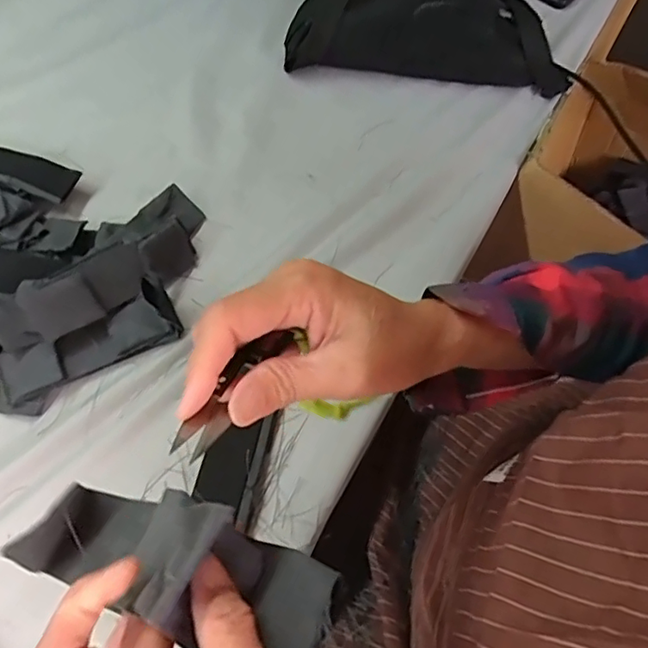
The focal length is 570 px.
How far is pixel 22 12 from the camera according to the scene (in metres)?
0.707

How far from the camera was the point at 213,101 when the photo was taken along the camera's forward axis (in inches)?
24.43

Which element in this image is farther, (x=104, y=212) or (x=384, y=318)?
(x=104, y=212)

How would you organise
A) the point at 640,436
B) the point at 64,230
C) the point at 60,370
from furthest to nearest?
1. the point at 64,230
2. the point at 60,370
3. the point at 640,436

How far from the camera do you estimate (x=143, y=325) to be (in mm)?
502

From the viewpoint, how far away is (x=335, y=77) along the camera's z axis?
0.629 m

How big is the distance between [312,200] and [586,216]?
10.84 inches

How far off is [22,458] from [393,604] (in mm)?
329

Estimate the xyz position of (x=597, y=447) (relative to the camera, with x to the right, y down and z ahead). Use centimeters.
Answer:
(12.2, 5.5, 25.3)

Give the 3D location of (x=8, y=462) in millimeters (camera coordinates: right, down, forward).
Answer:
(-263, 115, 478)

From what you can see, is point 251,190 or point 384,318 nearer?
point 384,318

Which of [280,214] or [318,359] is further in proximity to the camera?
[280,214]

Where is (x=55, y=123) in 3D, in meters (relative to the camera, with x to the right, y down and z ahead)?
(-0.304, -0.228, 0.637)

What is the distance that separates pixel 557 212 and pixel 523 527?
393 millimetres

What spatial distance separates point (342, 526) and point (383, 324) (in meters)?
0.331

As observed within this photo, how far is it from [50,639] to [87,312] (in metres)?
0.338

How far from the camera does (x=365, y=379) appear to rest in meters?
0.239

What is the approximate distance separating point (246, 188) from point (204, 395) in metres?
0.406

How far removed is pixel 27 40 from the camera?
68.6 cm

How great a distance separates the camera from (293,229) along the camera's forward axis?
1.850 ft

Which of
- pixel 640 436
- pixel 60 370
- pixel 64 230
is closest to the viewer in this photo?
pixel 640 436

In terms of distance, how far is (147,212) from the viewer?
535 mm

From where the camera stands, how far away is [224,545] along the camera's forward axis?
24.0 cm
